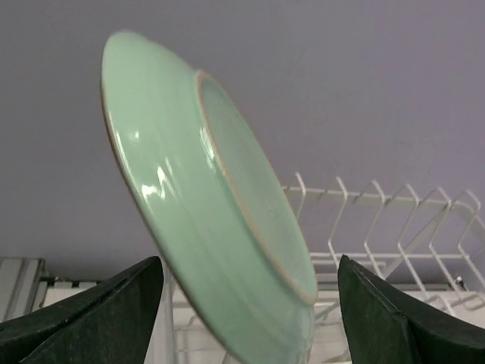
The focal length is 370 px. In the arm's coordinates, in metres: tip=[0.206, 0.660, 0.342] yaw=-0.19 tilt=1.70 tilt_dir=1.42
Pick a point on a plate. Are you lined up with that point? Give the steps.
Plate: at (208, 214)
Where the gripper would land if lowered straight down: (248, 266)
Offset right in the picture ≈ -0.021 m
Offset up in the picture ≈ -0.003 m
Picture right, in the arm's axes = (cos(yaw), sin(yaw)) = (cos(-0.19), sin(-0.19)) = (0.982, -0.189)
Picture up, in the arm's axes = (-sin(yaw), cos(yaw)) = (0.189, 0.982)
Move = offset right × picture right + offset up × picture up = -0.021 × (0.982, -0.189) + (-0.003) × (0.189, 0.982) = (-0.021, 0.001) m
New position = tip + move = (0.206, 0.660) + (-0.021, 0.001) = (0.185, 0.661) m
Length of the move = √((-0.021)² + 0.001²) = 0.021 m
Lined up (within 0.02 m)? 0.021 ≥ 0.02, so no
